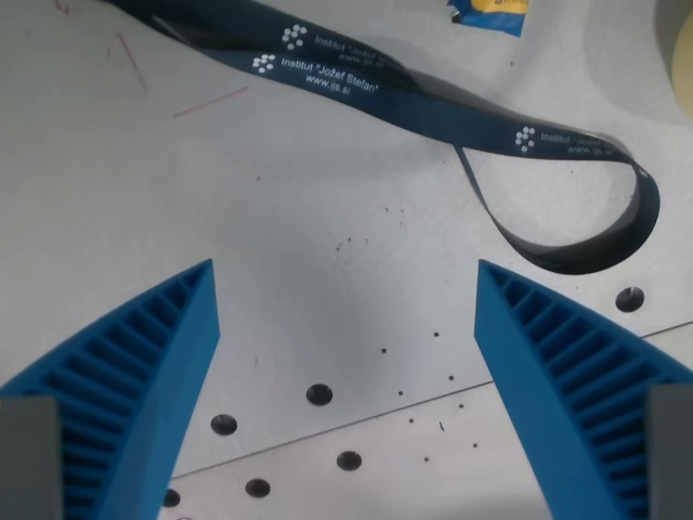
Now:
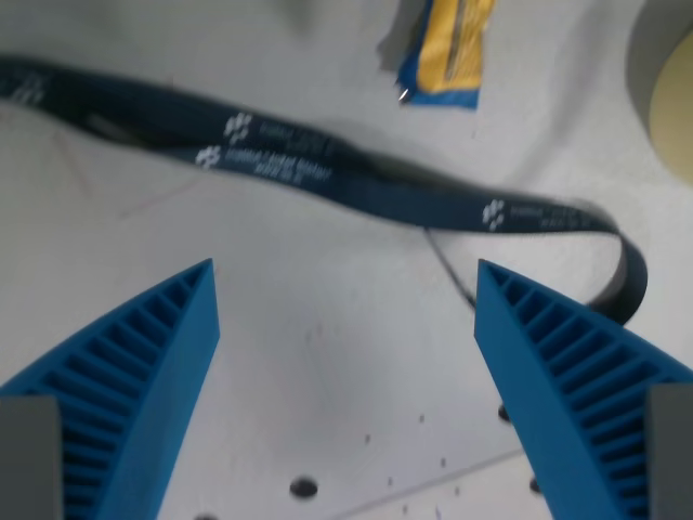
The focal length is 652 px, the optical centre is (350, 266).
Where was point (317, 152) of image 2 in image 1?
[368, 65]
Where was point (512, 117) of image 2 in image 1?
[551, 47]
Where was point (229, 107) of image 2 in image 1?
[286, 15]
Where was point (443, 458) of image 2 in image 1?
[452, 375]
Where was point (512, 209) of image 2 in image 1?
[542, 136]
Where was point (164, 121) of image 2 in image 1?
[225, 25]
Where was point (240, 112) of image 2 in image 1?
[296, 23]
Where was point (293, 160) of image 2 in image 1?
[343, 74]
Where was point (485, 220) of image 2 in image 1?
[517, 143]
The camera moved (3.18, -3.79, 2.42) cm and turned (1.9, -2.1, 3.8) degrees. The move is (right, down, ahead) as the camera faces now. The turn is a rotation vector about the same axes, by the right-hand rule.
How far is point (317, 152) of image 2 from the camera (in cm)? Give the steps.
Match in image 1: (368, 65)
Lens distortion: small
Corrected for the turn = (368, 65) rotated by (-1.9, 2.1, -3.8) degrees = (379, 87)
Disparity in y = 87 − 152 = -65 px
Pixels from centre = 87 − 266 = -179 px
Depth = (focal length × move down − pixels from centre × move ahead) ÷ disparity = (652 × (-3.79) − (-179) × 2.42) ÷ (-65) = (-2471.08 − (-433.18)) ÷ (-65) = -2037.9 ÷ (-65) = 31.4 cm
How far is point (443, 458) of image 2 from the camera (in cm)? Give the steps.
Match in image 1: (452, 375)
Lens distortion: small
Corrected for the turn = (452, 375) rotated by (-1.9, 2.1, -3.8) degrees = (485, 390)
Disparity in y = 390 − 458 = -68 px
Pixels from centre = 390 − 266 = 124 px
Depth = (focal length × move down − pixels from centre × move ahead) ÷ disparity = (652 × (-3.79) − 124 × 2.42) ÷ (-68) = (-2471.08 − 300.08) ÷ (-68) = -2771.16 ÷ (-68) = 40.8 cm
